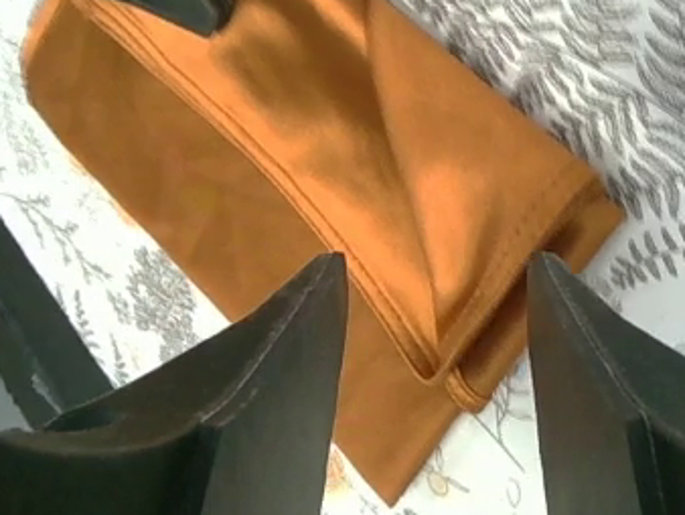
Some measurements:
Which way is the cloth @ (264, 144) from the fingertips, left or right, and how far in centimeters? 6.0 cm left
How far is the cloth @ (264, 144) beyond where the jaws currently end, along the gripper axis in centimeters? around 10.1 cm
